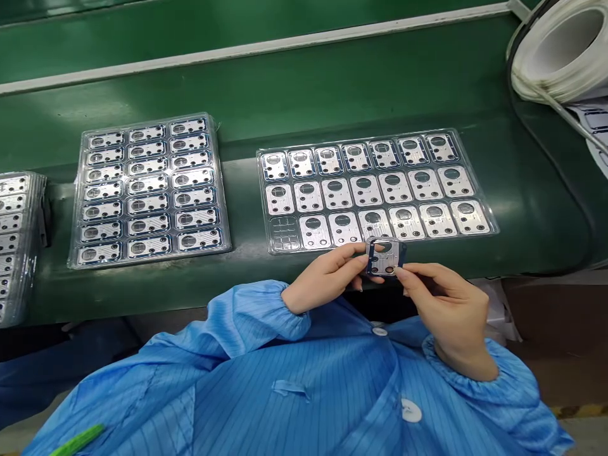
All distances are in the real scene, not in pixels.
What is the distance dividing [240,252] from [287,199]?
12.9 cm

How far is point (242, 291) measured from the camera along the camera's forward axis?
0.23 meters

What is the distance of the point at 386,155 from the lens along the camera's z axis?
331mm

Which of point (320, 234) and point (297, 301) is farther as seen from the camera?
point (320, 234)

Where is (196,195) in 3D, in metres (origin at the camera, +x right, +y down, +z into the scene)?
(-0.166, -0.067, 0.300)

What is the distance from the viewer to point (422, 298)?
21.5cm

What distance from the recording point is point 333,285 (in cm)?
21.4

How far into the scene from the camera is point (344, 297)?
0.38 metres

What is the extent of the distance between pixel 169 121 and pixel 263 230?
1.020ft

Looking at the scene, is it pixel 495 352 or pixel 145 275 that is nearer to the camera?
pixel 495 352

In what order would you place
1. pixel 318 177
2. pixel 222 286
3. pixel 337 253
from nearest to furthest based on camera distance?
1. pixel 337 253
2. pixel 222 286
3. pixel 318 177

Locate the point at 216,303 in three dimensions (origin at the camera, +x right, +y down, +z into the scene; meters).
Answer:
(-0.115, 0.132, 0.256)

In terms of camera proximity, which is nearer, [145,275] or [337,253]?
[337,253]

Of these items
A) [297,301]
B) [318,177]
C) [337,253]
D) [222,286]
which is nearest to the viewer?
[297,301]

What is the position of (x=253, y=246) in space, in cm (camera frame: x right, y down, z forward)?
(-7.6, 3.6, 29.5)

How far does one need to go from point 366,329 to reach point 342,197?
26.7 centimetres

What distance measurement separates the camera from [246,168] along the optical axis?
0.33 metres

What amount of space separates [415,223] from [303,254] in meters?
0.17

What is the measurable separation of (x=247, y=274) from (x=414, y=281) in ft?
0.69

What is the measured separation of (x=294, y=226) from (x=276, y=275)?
98mm

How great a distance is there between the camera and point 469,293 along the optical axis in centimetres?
20.3

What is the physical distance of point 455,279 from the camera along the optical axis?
21.1 centimetres

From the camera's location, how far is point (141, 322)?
96.0 cm
